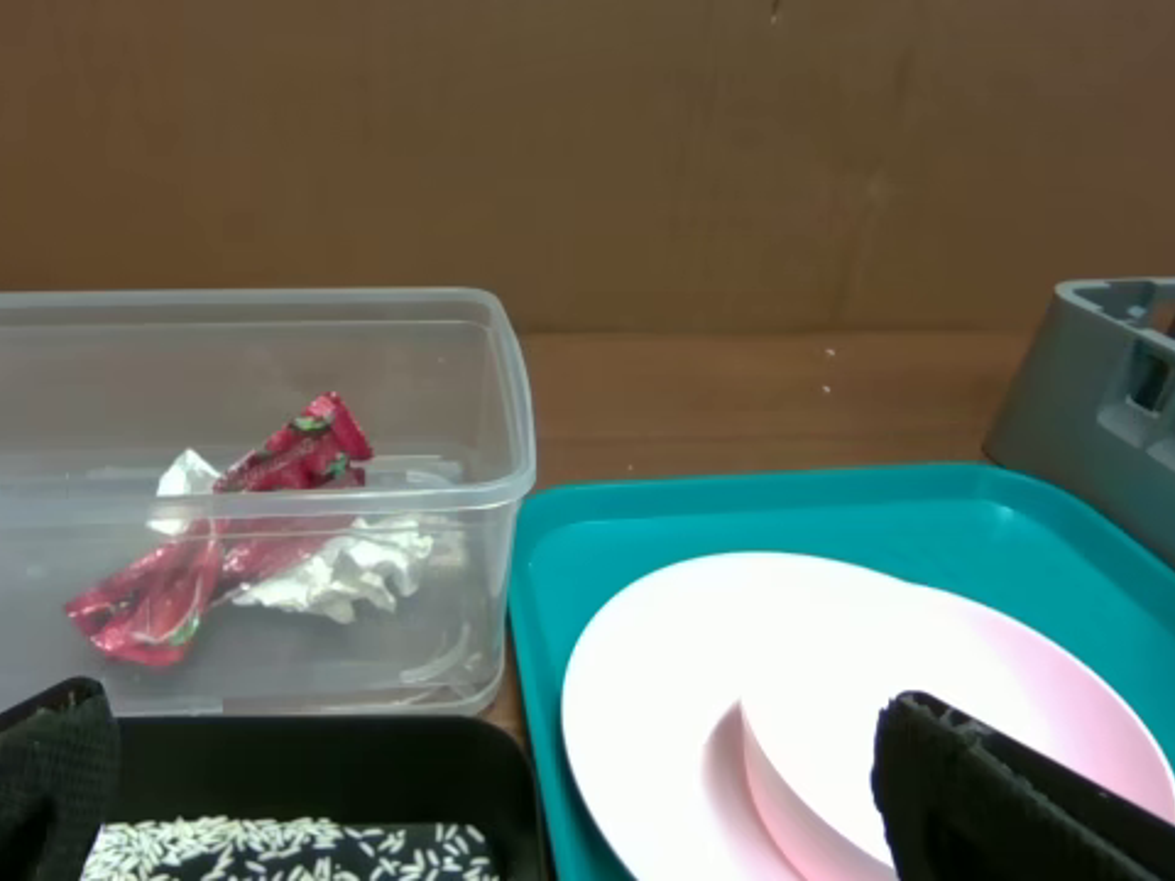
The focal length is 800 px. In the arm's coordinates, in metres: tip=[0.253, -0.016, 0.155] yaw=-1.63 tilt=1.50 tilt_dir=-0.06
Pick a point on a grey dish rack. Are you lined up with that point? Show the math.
Grey dish rack: at (1141, 407)
Going straight down, the gripper lands: below the picture
Gap right in the picture ≈ 0.320 m
Gap up in the picture ≈ 0.278 m
Picture right, in the arm's axes = (cos(yaw), sin(yaw)) = (cos(-1.63), sin(-1.63)) = (-0.059, -0.998)
Picture up, in the arm's axes = (-sin(yaw), cos(yaw)) = (0.998, -0.059)
Move = gap right * picture right + gap up * picture up = 0.320 * (-0.059, -0.998) + 0.278 * (0.998, -0.059) = (0.259, -0.336) m
Target = tip + move = (0.253, -0.016) + (0.259, -0.336) = (0.512, -0.352) m
Length of the move = sqrt(0.259^2 + (-0.336)^2) = 0.424 m
Lined up (within 0.02 m)? 0.424 >= 0.02, so no
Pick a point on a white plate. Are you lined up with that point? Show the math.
White plate: at (662, 671)
Going straight down, the gripper lands: below the picture
Gap right in the picture ≈ 0.068 m
Gap up in the picture ≈ 0.153 m
Picture right, in the arm's axes = (cos(yaw), sin(yaw)) = (cos(-1.63), sin(-1.63)) = (-0.059, -0.998)
Picture up, in the arm's axes = (-sin(yaw), cos(yaw)) = (0.998, -0.059)
Move = gap right * picture right + gap up * picture up = 0.068 * (-0.059, -0.998) + 0.153 * (0.998, -0.059) = (0.149, -0.077) m
Target = tip + move = (0.253, -0.016) + (0.149, -0.077) = (0.402, -0.093) m
Length of the move = sqrt(0.149^2 + (-0.077)^2) = 0.168 m
Lined up (within 0.02 m)? 0.168 >= 0.02, so no
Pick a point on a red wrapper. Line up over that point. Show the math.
Red wrapper: at (135, 613)
Going straight down, the gripper lands: below the picture
Gap right in the picture ≈ -0.119 m
Gap up in the picture ≈ 0.139 m
Picture right, in the arm's axes = (cos(yaw), sin(yaw)) = (cos(-1.63), sin(-1.63)) = (-0.059, -0.998)
Picture up, in the arm's axes = (-sin(yaw), cos(yaw)) = (0.998, -0.059)
Move = gap right * picture right + gap up * picture up = -0.119 * (-0.059, -0.998) + 0.139 * (0.998, -0.059) = (0.146, 0.111) m
Target = tip + move = (0.253, -0.016) + (0.146, 0.111) = (0.399, 0.095) m
Length of the move = sqrt(0.146^2 + 0.111^2) = 0.183 m
Lined up to begin with (within 0.02 m)? 0.183 >= 0.02, so no
